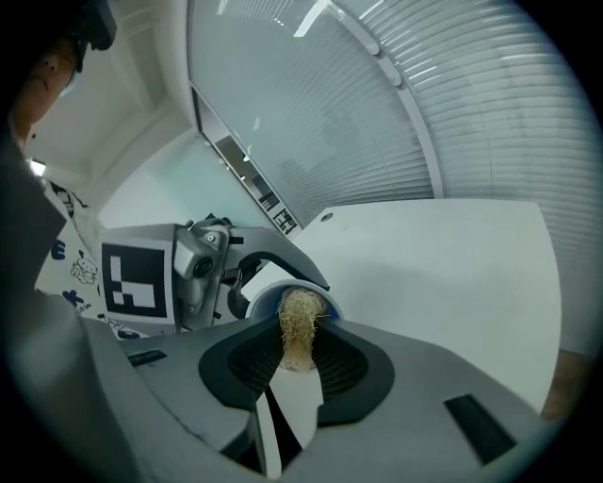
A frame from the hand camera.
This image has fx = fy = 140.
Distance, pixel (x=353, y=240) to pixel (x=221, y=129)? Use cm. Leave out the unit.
233.3

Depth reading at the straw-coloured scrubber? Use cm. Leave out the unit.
9.1

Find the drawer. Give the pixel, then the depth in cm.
not in the image

